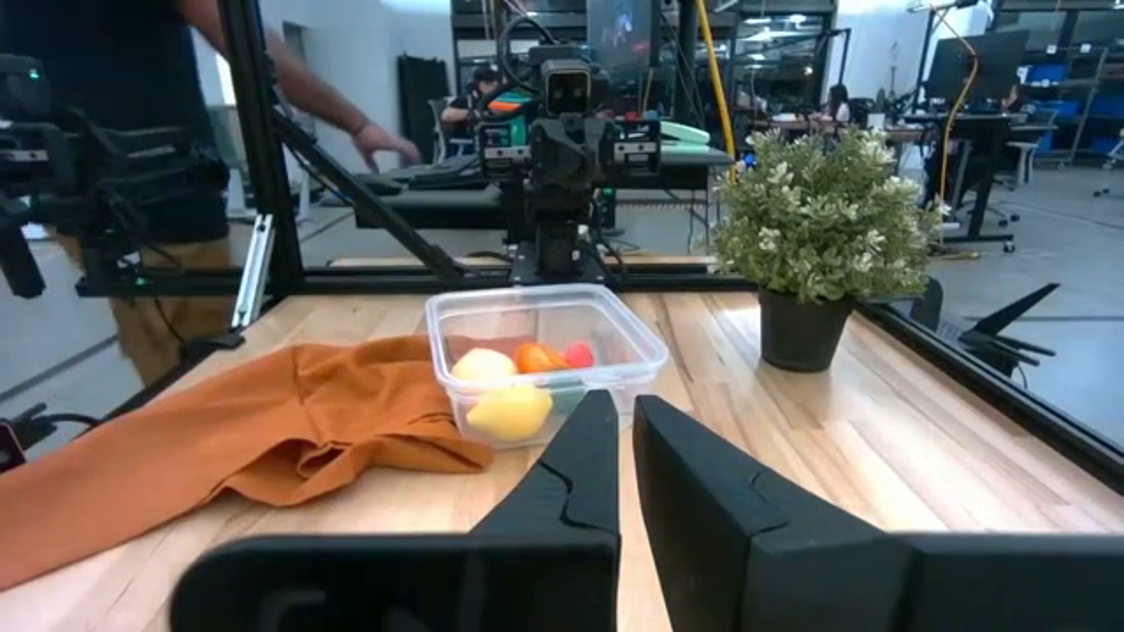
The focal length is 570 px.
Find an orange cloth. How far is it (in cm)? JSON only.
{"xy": [325, 411], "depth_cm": 43.8}
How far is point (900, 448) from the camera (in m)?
0.420
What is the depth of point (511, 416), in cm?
39.3
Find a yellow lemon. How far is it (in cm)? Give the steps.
Position in the image: (510, 413)
Edge pixels: (468, 413), (548, 413)
Size in pixels = 548 - 468 = 80 px
Real size ~ 5.6 cm
Depth = focal length * real size / size in pixels = 570 * 5.6 / 80 = 39.9 cm
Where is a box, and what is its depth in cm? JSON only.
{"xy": [552, 315], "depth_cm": 53.9}
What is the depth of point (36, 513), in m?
0.339
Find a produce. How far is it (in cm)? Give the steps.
Position in the image: (536, 359)
Edge pixels: (515, 358), (564, 358)
Size in pixels = 564 - 515 = 49 px
Real size ~ 4.0 cm
Depth = focal length * real size / size in pixels = 570 * 4.0 / 49 = 46.5 cm
